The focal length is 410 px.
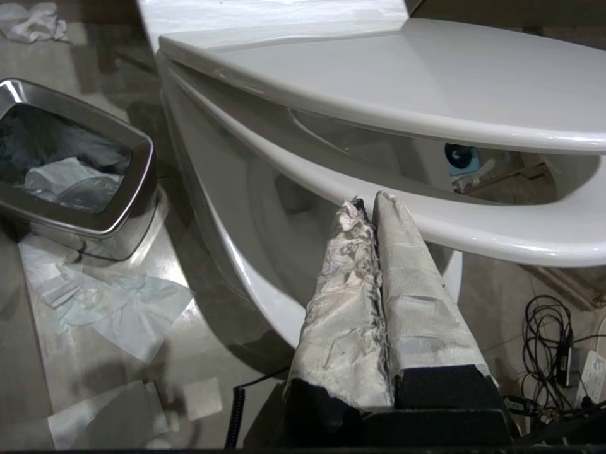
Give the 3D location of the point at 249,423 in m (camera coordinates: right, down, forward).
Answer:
(-0.107, 0.403, 0.855)

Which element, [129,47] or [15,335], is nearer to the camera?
[15,335]

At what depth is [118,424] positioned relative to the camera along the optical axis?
789mm

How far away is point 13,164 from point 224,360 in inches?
20.00

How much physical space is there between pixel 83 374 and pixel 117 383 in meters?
0.062

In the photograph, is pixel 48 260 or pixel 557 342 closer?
pixel 48 260

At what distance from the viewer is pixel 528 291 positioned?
110.7 centimetres

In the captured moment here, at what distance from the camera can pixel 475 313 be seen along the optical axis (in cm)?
105.4

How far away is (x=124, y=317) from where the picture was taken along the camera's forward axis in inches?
32.50

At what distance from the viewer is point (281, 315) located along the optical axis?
513mm

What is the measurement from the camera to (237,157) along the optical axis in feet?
1.799

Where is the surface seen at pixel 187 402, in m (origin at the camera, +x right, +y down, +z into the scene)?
(-0.226, 0.348, 0.835)

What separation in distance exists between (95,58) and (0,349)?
0.651m

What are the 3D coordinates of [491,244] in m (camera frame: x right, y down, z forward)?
(0.097, 0.009, 0.207)

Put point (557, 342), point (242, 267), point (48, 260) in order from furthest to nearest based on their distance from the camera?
point (557, 342)
point (48, 260)
point (242, 267)

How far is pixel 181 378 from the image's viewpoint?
2.759 feet

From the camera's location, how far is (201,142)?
537 millimetres

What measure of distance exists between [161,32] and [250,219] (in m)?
0.250

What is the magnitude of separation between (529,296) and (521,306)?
4.1 cm

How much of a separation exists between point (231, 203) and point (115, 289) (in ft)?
1.365

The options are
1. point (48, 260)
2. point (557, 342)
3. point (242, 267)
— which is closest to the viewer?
point (242, 267)

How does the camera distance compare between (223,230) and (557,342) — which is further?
(557,342)

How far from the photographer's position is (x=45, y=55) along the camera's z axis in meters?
0.916
